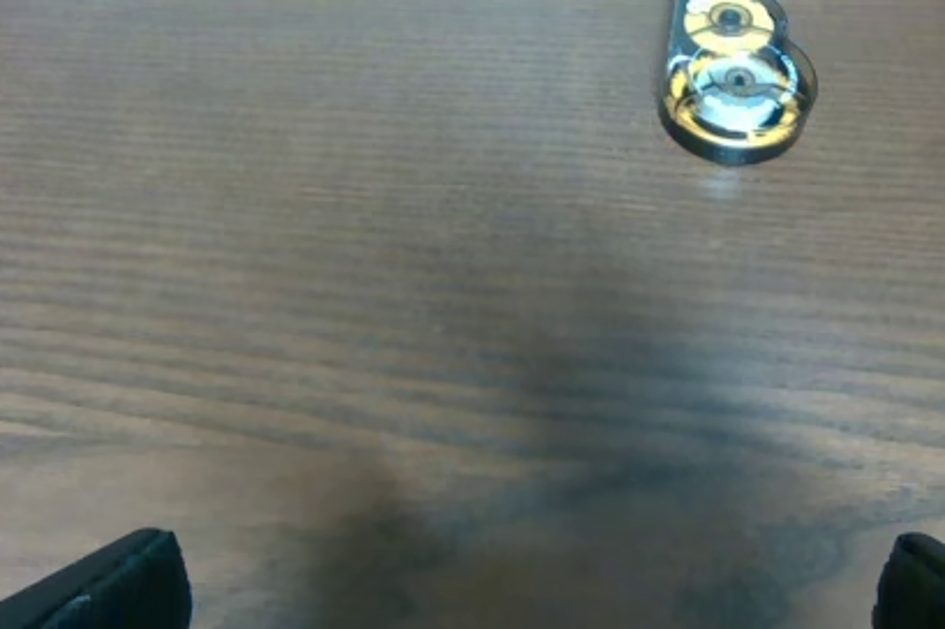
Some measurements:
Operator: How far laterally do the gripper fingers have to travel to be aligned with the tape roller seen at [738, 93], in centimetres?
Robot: Right: 6.4 centimetres.
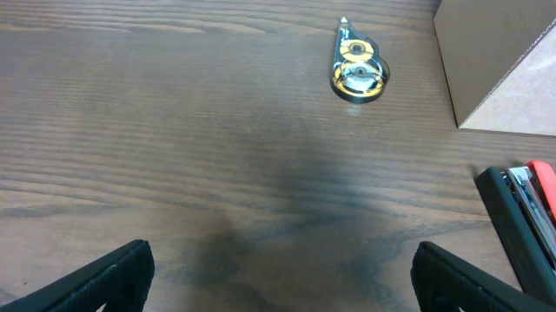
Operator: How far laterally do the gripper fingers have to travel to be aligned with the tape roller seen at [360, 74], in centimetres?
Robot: Right: 6.5 centimetres.
